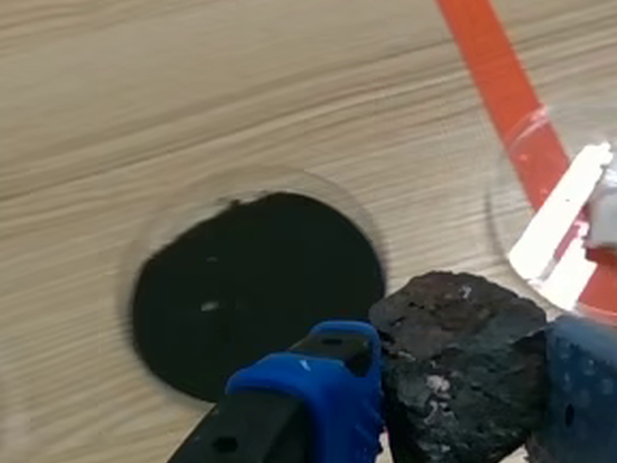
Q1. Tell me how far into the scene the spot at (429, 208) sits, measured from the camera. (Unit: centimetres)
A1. 29.8 cm.

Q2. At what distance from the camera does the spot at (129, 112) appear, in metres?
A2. 0.336 m.

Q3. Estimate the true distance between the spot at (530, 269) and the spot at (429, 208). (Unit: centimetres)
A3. 4.2 cm.

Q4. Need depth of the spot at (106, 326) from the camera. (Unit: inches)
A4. 11.2 in.

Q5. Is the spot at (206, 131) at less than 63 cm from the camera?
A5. Yep.

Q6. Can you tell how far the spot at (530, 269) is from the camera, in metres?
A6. 0.280 m.

